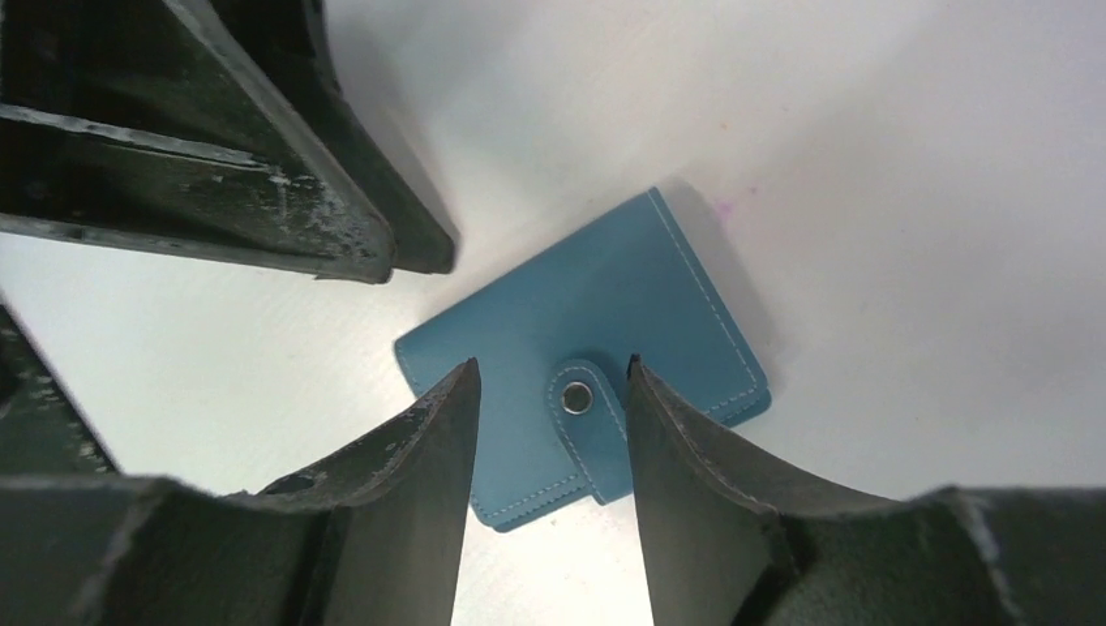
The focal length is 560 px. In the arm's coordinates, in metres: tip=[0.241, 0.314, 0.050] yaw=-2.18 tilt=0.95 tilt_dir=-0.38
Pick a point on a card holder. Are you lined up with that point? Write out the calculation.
Card holder: pixel (608, 299)
Spot straight below the gripper: (576, 369)
Offset right in the picture ≈ 0.009 m
Offset up in the picture ≈ 0.021 m
Picture right, in the arm's axes = (cos(yaw), sin(yaw)) = (cos(-2.18), sin(-2.18)) = (-0.572, -0.820)
Picture up, in the arm's axes = (-sin(yaw), cos(yaw)) = (0.820, -0.572)
Move = offset right × picture right + offset up × picture up = 0.009 × (-0.572, -0.820) + 0.021 × (0.820, -0.572) = (0.012, -0.019) m
New position = tip + move = (0.241, 0.314) + (0.012, -0.019) = (0.253, 0.295) m
Length of the move = √(0.012² + (-0.019)²) = 0.022 m
Lined up (within 0.02 m)? 0.022 ≥ 0.02, so no
